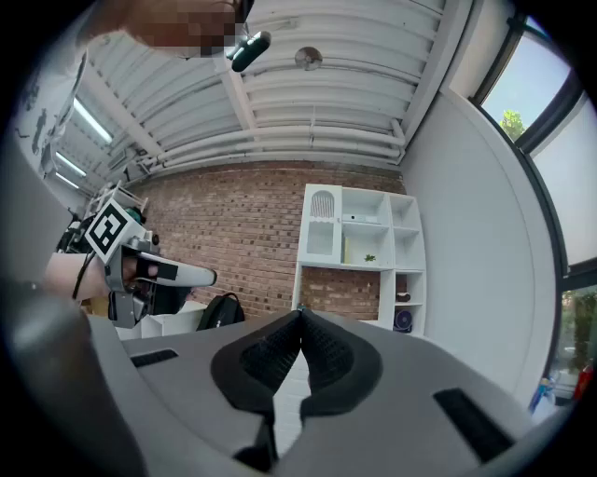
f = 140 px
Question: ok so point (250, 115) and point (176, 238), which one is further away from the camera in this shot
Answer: point (176, 238)

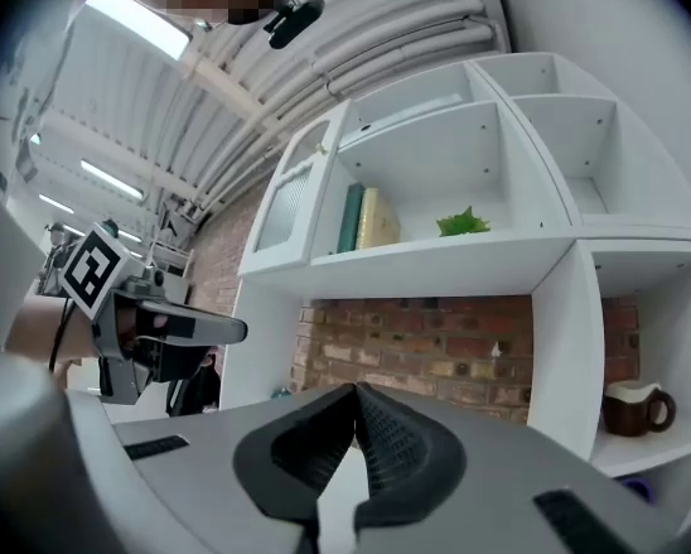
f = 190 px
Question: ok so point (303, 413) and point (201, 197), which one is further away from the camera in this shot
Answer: point (201, 197)

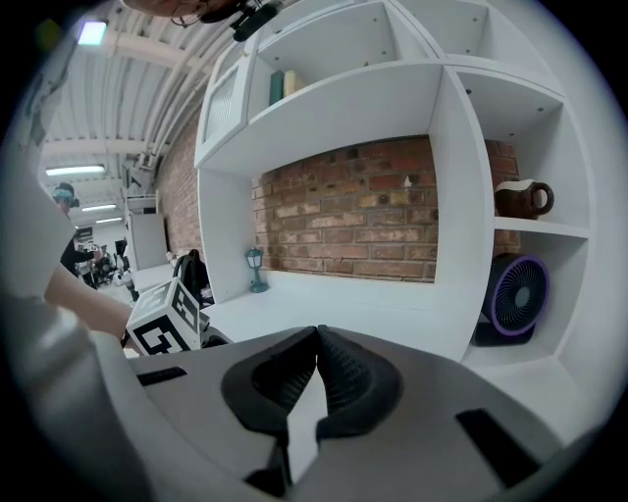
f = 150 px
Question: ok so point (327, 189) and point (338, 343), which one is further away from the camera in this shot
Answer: point (327, 189)

